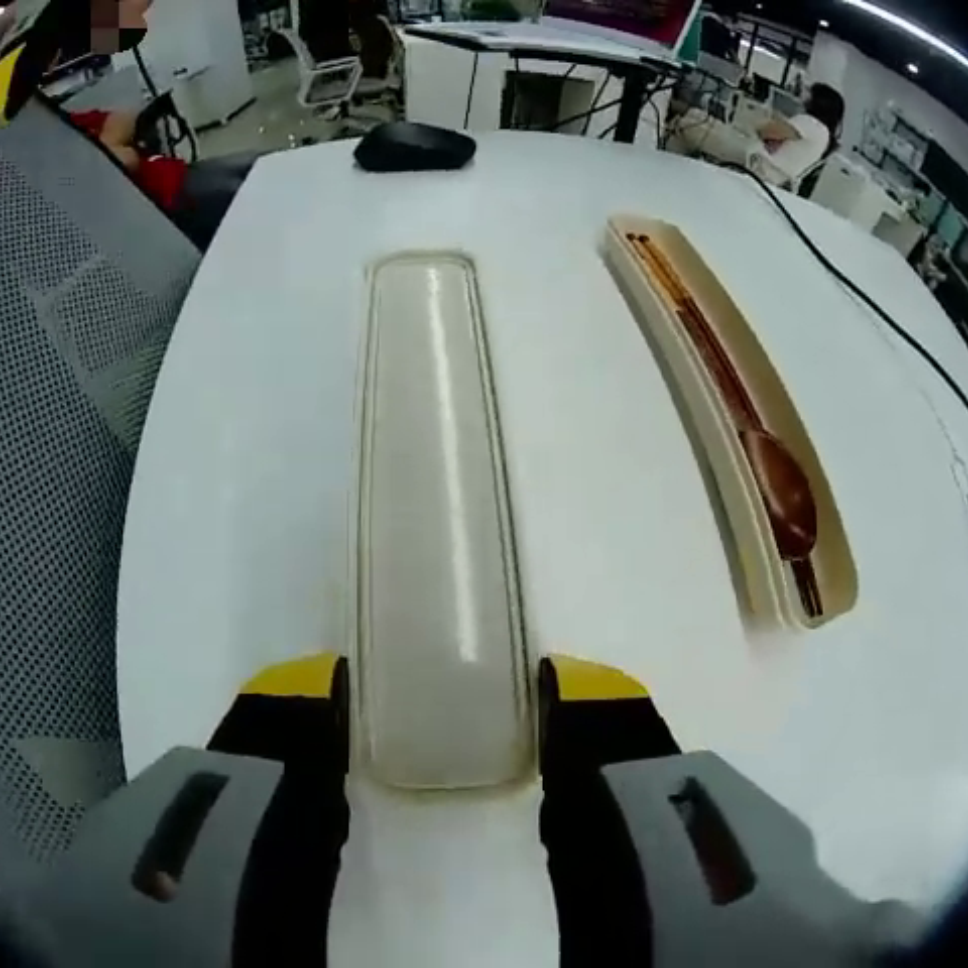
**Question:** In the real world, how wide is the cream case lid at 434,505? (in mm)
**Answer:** 51 mm

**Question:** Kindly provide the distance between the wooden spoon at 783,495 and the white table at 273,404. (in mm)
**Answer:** 211 mm

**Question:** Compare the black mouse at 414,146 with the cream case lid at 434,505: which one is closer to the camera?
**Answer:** the cream case lid

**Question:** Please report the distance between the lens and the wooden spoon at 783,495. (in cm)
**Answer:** 12.5 cm

